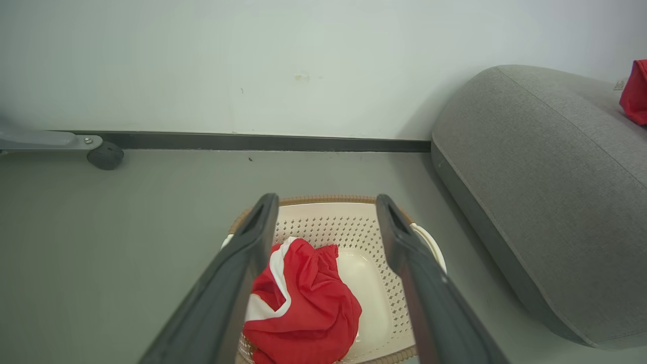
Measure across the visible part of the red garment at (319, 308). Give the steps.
True size ~ 16.6 cm
Endpoints: (257, 297), (359, 316)
Apparent size = sqrt((359 - 257)**2 + (316 - 297)**2) = 104 px
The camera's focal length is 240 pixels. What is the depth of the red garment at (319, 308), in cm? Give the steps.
Distance = focal length * true size / apparent size = 240 * 16.6 / 104 = 38.3 cm
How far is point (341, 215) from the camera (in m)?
0.429
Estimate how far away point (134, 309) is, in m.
0.367
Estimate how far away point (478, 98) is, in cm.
51.3
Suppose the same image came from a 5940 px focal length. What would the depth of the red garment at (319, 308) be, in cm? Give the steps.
Distance = focal length * true size / apparent size = 5940 * 16.6 / 104 = 948.1 cm
